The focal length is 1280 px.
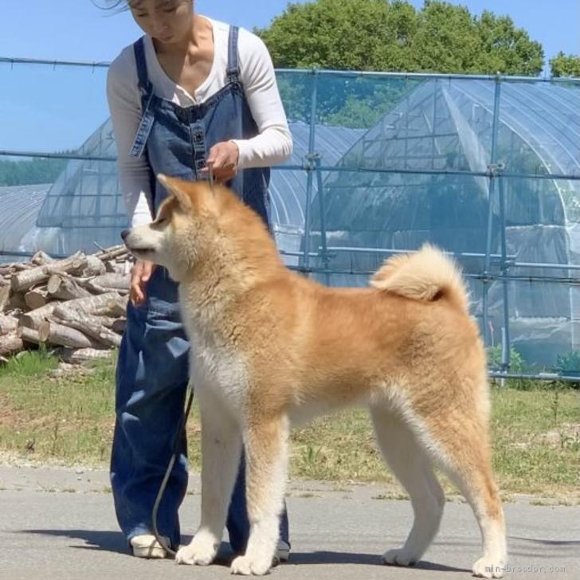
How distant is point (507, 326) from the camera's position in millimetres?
14180

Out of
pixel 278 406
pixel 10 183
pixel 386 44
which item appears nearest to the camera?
pixel 278 406

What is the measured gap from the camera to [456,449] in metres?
5.30

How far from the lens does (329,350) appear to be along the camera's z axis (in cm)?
525

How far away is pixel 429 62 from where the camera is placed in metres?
63.8

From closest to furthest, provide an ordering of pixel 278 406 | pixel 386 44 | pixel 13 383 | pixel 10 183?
pixel 278 406 → pixel 13 383 → pixel 10 183 → pixel 386 44

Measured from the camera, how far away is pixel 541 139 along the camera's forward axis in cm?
1423

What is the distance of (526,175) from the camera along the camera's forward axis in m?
14.2

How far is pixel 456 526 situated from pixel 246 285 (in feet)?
7.67

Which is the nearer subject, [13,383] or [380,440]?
[380,440]

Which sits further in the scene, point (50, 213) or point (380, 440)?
point (50, 213)

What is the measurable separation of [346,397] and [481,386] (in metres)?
0.59

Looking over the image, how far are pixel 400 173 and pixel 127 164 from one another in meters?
8.93

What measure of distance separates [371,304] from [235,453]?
2.86 feet

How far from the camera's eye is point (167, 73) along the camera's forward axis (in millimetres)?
5598

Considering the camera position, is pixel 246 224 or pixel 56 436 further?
pixel 56 436

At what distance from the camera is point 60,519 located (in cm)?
684

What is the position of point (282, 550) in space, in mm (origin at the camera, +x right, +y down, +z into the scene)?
(-34, 1162, 5688)

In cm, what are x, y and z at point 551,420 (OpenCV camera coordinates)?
(228, 113, 1111)

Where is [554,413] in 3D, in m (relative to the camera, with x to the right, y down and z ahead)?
(2.35, 1.10, 11.34)

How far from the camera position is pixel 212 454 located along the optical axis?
5496mm

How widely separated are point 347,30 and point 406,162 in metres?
51.8

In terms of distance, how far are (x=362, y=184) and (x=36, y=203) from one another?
14.3 ft
